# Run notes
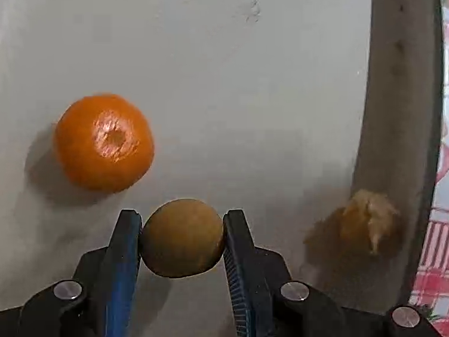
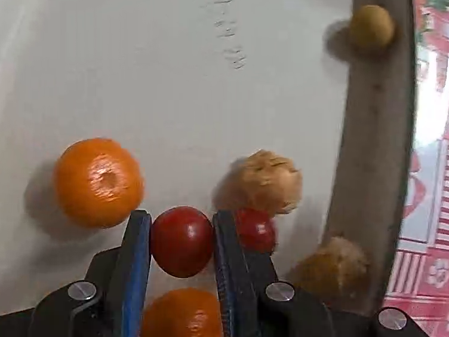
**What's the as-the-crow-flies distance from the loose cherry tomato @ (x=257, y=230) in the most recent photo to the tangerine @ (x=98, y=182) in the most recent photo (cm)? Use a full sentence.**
The tangerine @ (x=98, y=182) in the most recent photo lies at a distance from the loose cherry tomato @ (x=257, y=230) in the most recent photo of about 7.0 centimeters.

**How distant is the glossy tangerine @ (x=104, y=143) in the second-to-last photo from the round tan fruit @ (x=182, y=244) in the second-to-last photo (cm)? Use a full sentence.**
The distance of the round tan fruit @ (x=182, y=244) in the second-to-last photo from the glossy tangerine @ (x=104, y=143) in the second-to-last photo is about 4.6 centimeters.

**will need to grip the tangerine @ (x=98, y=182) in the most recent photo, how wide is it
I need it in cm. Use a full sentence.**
To fit around the tangerine @ (x=98, y=182) in the most recent photo, the fingers should spread 3.7 centimeters.

